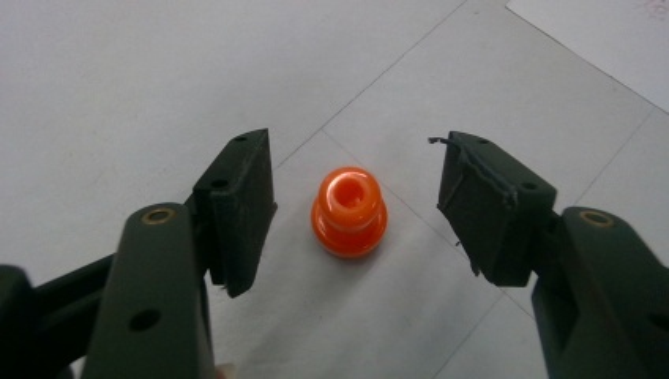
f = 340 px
[request] Which one's nearer, the orange cap @ column 349, row 212 or point column 163, row 52?
[reply] I'd say the orange cap @ column 349, row 212.
[request] Looking at this photo, is point column 21, row 198 farther from the camera than point column 68, row 68? Reply YES or NO.
[reply] NO
[request] How long would a straight line from the orange cap @ column 349, row 212 to point column 21, row 198 be?
[reply] 13.1 centimetres or so.
